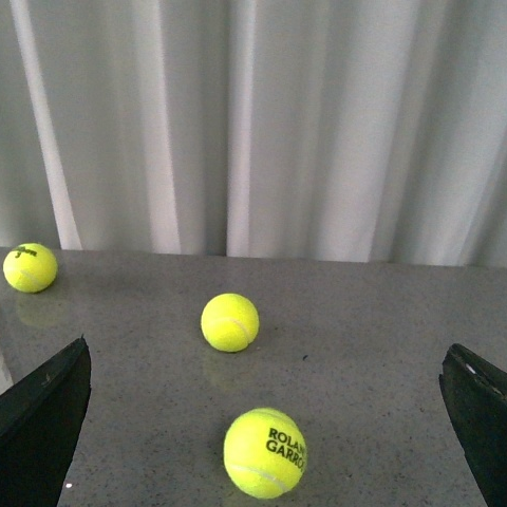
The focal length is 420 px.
**fingertips to the tennis ball seen at <264, 444>, forward component along the gripper's axis only?**
13.2 centimetres

**Say whether the tennis ball seen at <264, 444> is left of the gripper. Reply YES or NO.**
NO

**How far is the tennis ball seen at <264, 444> from the tool's pointing line, up or down, in the wrist camera image?**
down by 21.6 centimetres

